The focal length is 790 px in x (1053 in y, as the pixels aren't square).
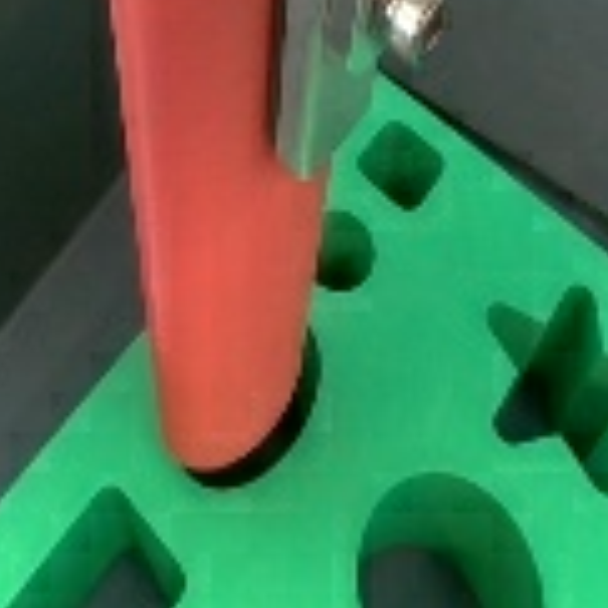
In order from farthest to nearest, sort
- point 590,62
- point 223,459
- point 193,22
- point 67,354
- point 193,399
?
1. point 590,62
2. point 67,354
3. point 223,459
4. point 193,399
5. point 193,22

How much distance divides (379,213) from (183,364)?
12.0 cm

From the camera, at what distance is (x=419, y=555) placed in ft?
0.948

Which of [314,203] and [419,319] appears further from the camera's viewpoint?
[419,319]

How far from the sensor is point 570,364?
298 mm

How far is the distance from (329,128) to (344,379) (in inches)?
5.24

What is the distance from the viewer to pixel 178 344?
0.600 feet

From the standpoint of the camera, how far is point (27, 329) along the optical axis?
0.311m

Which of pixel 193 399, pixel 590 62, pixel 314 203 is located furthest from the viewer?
pixel 590 62

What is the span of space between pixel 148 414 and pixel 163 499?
0.022 metres

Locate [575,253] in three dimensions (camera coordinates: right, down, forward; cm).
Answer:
(9.4, -1.4, 29.0)

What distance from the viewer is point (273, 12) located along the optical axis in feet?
0.395

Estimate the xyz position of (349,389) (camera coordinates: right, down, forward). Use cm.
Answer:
(1.4, 2.0, 26.0)

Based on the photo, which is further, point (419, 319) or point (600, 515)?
point (419, 319)

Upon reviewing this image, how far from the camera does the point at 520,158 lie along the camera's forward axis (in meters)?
0.363

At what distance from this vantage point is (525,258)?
0.287 meters

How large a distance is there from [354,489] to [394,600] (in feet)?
0.167

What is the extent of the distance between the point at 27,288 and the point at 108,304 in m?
0.034

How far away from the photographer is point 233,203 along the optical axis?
0.149 metres

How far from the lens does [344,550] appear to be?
0.240 meters

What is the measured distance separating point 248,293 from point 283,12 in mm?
60

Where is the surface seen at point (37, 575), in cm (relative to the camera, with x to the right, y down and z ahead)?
(-7.8, 6.0, 22.9)

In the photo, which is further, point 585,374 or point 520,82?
point 520,82
